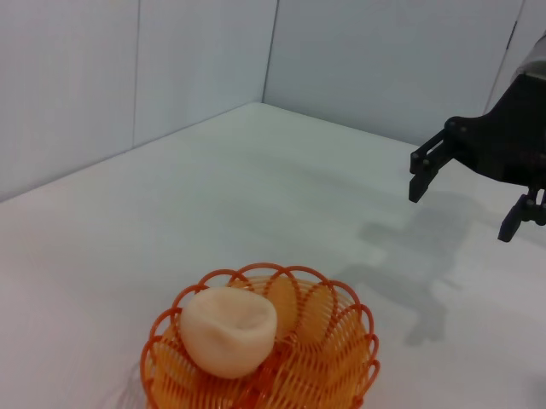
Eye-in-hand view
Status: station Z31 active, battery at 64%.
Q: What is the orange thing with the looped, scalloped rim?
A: It is a woven-style basket.
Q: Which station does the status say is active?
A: Station Z31.
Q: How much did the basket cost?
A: I can't tell that from the photo.
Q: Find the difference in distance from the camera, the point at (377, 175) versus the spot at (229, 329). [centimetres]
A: Just about 43.5 cm.
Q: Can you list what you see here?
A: I see an orange basket holding a pale rounded item, a white table, light-coloured walls or panels, and a black gripper.
